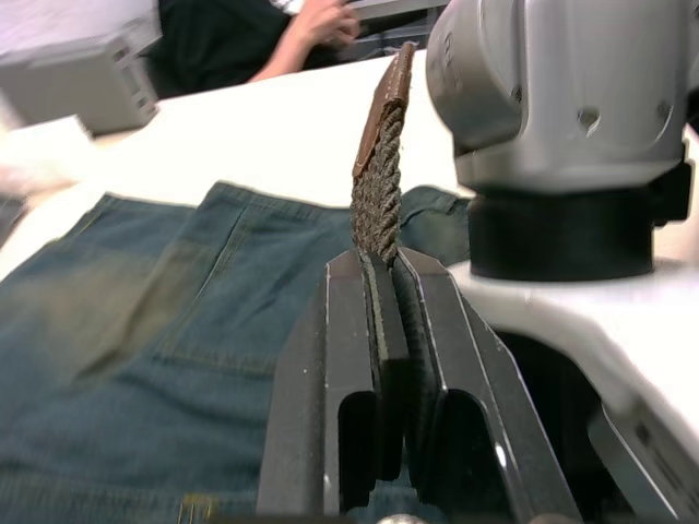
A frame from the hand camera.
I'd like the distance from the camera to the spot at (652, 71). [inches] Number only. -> 4.0
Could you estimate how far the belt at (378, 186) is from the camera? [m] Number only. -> 0.108
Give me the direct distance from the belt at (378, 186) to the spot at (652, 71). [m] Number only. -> 0.071
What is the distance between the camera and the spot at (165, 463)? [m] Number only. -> 0.218
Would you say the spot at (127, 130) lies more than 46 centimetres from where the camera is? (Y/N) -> Y
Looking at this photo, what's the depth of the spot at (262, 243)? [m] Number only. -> 0.352
